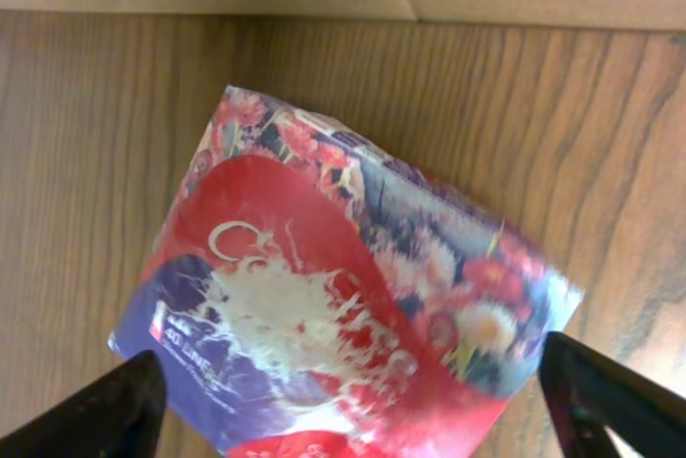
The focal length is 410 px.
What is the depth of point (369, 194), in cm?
12.3
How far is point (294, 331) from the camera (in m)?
0.127
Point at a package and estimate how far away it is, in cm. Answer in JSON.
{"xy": [346, 309], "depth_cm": 12.3}
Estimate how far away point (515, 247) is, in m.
0.112
